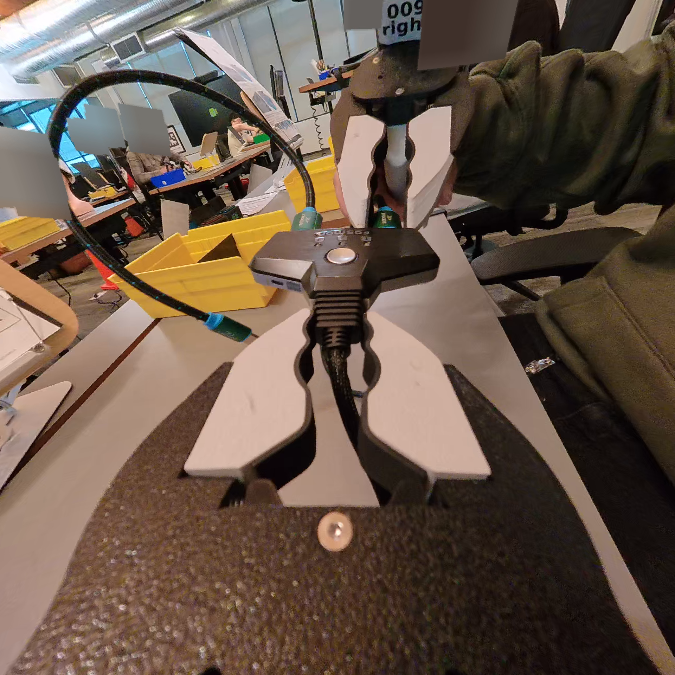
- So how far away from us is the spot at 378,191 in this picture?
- 24.0 cm
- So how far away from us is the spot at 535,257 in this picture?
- 43.2 cm
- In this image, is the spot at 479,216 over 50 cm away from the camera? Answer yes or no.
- yes
